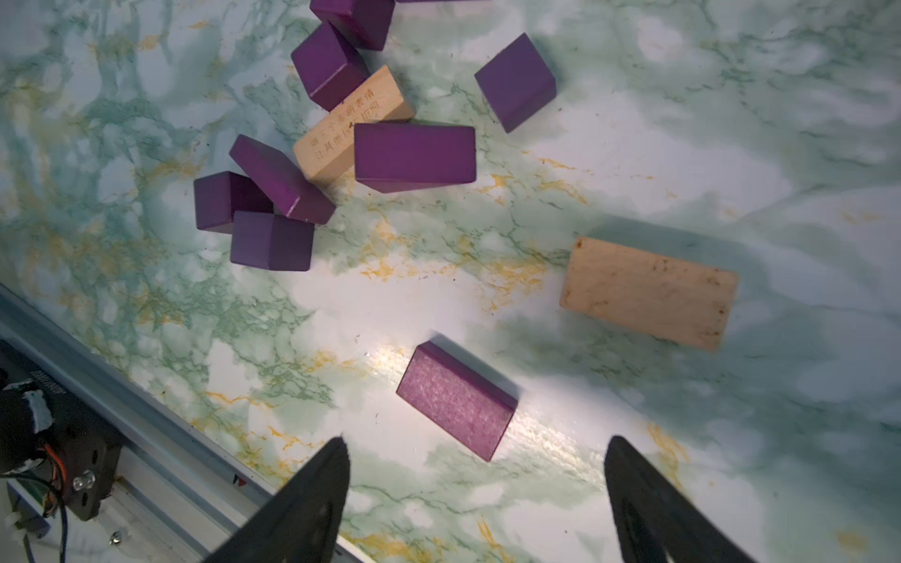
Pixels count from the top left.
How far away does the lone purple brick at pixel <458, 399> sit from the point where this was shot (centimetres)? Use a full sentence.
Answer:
The lone purple brick at pixel <458, 399> has a depth from the camera of 16.1 cm.
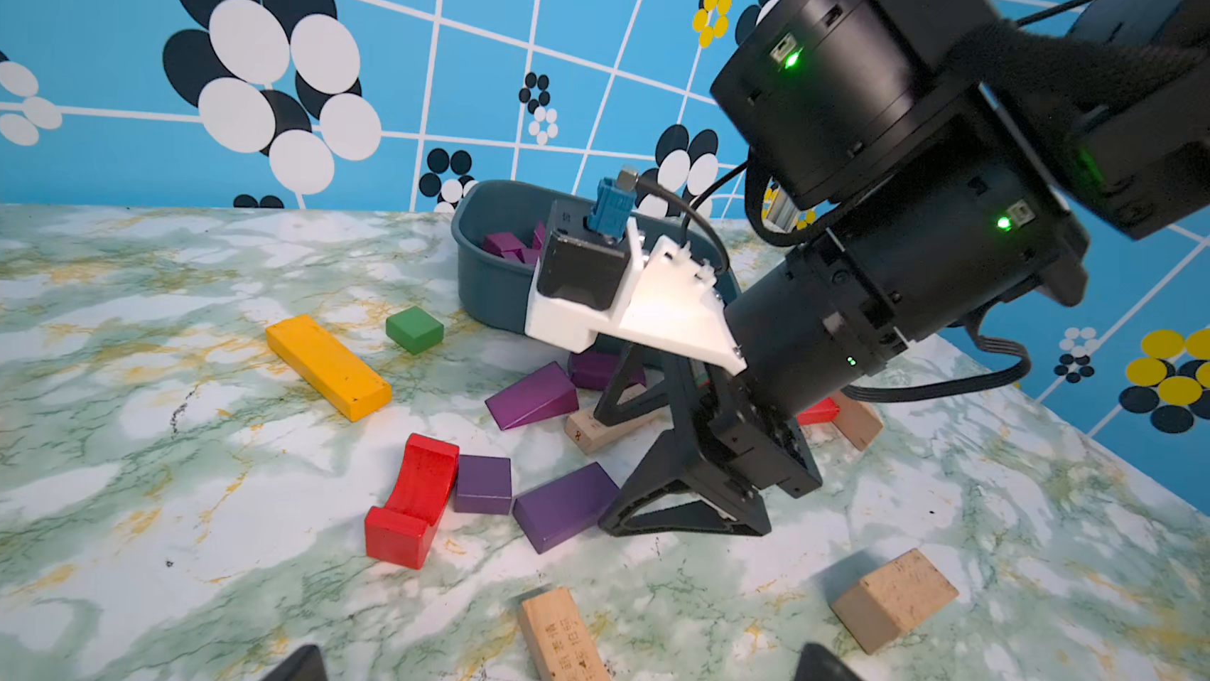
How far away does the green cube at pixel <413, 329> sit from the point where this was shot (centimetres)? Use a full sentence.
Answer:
The green cube at pixel <413, 329> has a depth from the camera of 35.3 cm.
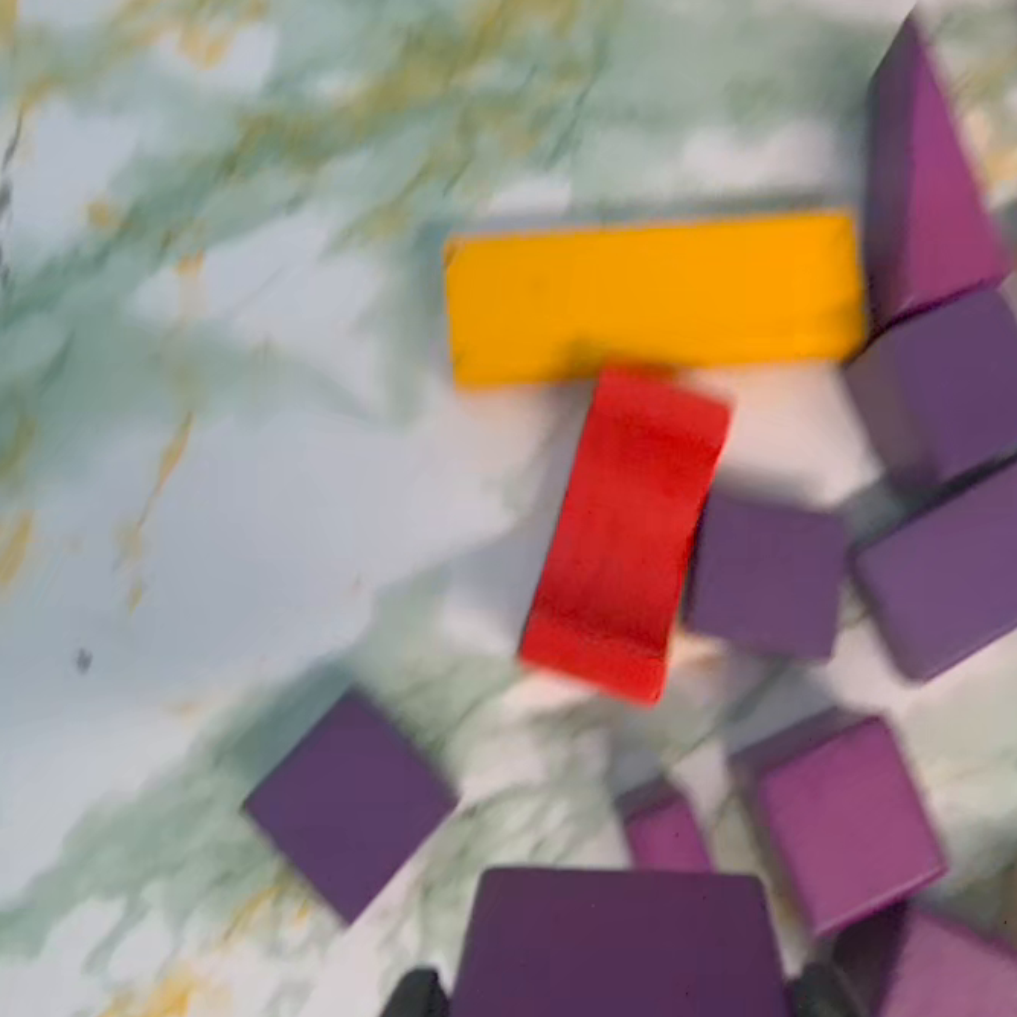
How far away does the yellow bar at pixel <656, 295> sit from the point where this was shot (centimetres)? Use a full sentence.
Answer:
The yellow bar at pixel <656, 295> has a depth from the camera of 22.1 cm.
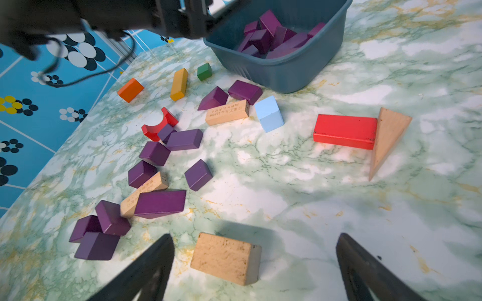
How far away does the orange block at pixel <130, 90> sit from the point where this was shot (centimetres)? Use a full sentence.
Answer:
The orange block at pixel <130, 90> has a depth from the camera of 45.7 cm.
